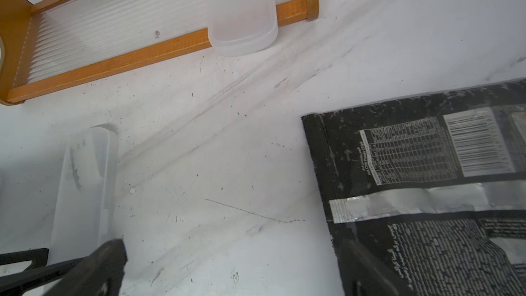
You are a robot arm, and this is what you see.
Teleop check — nudging the hand 14 cm forward, would it still be short of the white label located at (476, 136)? Yes or no?
No.

Which way to the white label located at (476, 136) from the tool tip, left or right?
right

Gripper-frame vertical error to the white label located at (476, 136)? [centimeters] Just the number. Use signs: + is down.
-0.8

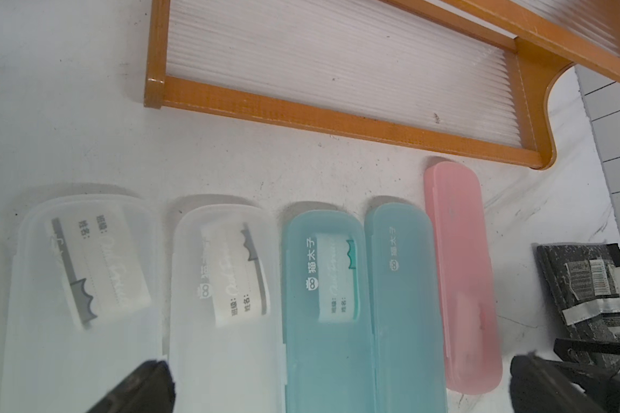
Teleop check — nudging the hand 30 cm forward, would it still be short of the teal case located at (329, 346)? Yes or no?
No.

Which way to the white label located at (106, 288) from the tool tip, left or right?
left

